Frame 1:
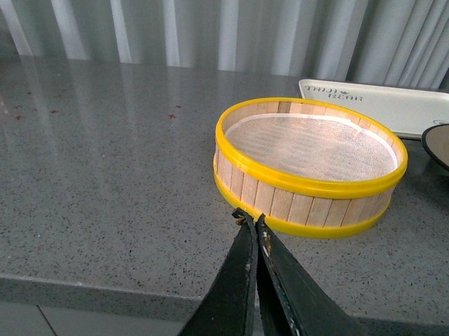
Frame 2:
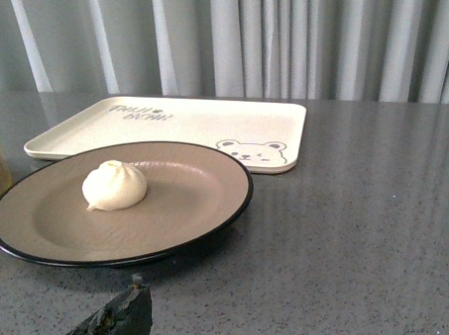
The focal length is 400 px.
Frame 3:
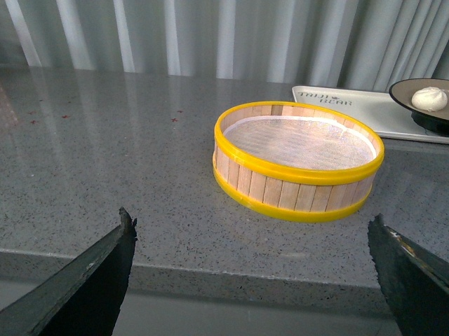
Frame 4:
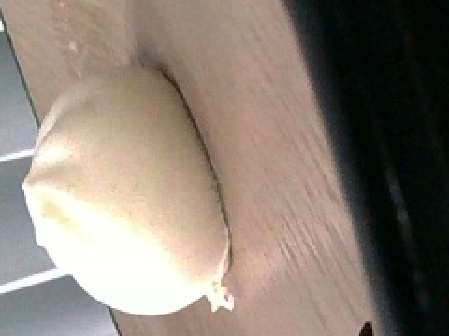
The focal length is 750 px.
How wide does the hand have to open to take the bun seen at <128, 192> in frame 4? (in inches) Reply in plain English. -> Maybe 1.7 inches.
